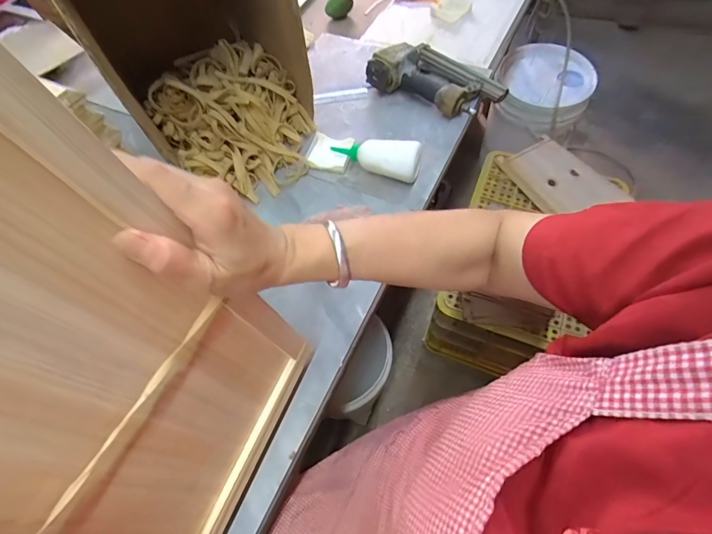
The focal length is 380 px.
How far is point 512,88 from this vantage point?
1140mm

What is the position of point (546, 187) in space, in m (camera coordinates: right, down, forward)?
(0.531, -0.221, 1.071)

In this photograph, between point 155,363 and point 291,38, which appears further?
point 291,38

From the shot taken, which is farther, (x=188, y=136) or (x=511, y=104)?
(x=511, y=104)

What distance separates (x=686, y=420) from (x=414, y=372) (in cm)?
102.2

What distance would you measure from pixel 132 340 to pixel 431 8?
942 millimetres

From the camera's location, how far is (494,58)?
760 millimetres

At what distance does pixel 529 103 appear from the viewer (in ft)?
3.67

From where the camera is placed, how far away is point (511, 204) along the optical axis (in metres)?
1.08

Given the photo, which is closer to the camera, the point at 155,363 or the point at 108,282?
the point at 108,282

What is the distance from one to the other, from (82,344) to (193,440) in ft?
0.51

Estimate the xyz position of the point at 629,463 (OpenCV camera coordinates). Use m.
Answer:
(0.124, 0.089, 0.175)

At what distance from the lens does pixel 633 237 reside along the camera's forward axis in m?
0.23

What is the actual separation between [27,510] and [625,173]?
1.99 m

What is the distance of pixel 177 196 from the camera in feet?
0.78

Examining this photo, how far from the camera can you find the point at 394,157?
0.61 meters

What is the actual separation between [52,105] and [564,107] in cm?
124.6

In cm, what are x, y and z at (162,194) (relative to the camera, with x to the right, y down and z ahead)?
(-11.9, -4.5, 23.6)

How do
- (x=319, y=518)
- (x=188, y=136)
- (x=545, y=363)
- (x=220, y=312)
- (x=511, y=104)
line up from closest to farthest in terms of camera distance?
(x=545, y=363), (x=220, y=312), (x=319, y=518), (x=188, y=136), (x=511, y=104)

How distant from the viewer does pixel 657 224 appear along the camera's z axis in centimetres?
22.5

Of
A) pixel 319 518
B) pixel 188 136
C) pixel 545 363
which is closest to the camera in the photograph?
pixel 545 363

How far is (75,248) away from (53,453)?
12.5 cm

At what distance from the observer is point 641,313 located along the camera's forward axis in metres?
0.20
